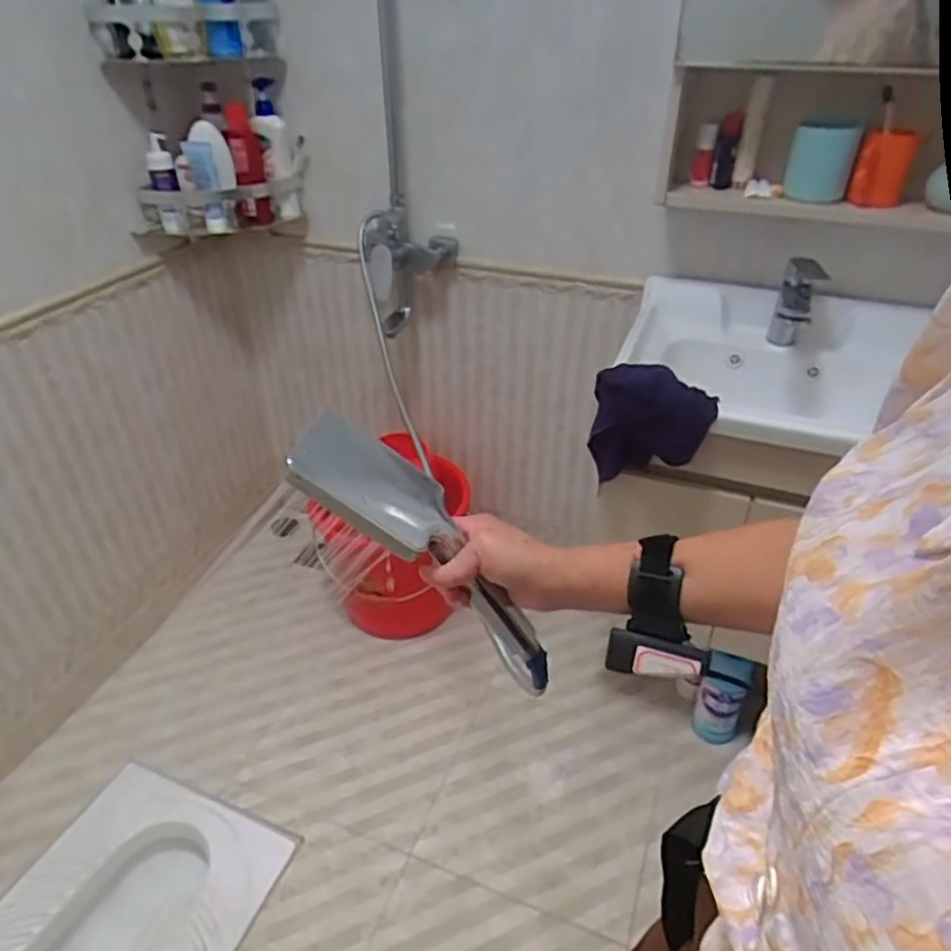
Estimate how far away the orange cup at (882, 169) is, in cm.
93.7
